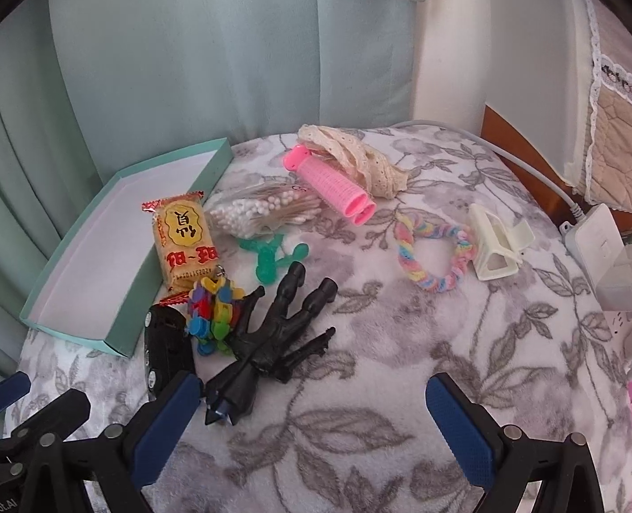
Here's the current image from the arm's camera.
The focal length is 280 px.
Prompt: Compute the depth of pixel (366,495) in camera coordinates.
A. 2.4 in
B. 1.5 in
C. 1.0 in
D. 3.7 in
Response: D.

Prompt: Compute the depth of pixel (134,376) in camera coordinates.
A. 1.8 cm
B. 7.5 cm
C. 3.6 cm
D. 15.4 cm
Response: D.

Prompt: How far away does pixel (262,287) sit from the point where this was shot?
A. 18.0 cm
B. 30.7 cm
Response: A.

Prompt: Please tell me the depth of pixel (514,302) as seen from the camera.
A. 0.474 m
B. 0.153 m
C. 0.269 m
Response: B.

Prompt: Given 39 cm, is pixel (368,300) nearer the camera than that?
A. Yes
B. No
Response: A.

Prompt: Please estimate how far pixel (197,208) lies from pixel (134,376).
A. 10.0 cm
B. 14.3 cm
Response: B.

